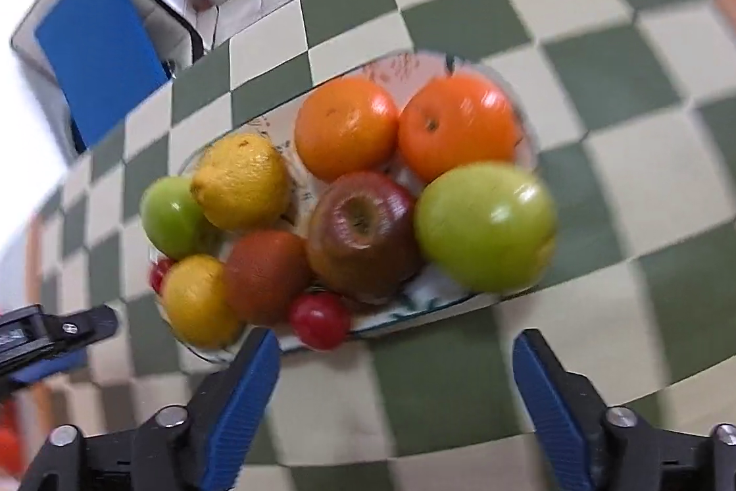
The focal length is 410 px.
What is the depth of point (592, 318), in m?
0.20
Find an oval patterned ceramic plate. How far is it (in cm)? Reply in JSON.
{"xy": [402, 74], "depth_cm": 24.3}
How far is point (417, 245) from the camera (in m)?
0.19
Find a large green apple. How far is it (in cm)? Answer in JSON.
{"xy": [487, 219], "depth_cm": 15.1}
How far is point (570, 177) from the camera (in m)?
0.22
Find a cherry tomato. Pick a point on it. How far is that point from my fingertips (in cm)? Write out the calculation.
Where the fingertips would meet: at (397, 340), depth: about 12.9 cm
Cherry tomato: at (318, 317), depth: about 19.2 cm
Forward = object depth - fingertip depth = 19.2 - 12.9 = 6.3 cm
Right of the fingertips: about -3.8 cm
Down from the fingertips: about 0.7 cm
Distance = sqrt(forward^2 + right^2 + down^2) = sqrt(6.3^2 + (-3.8)^2 + 0.7^2) = 7.4 cm
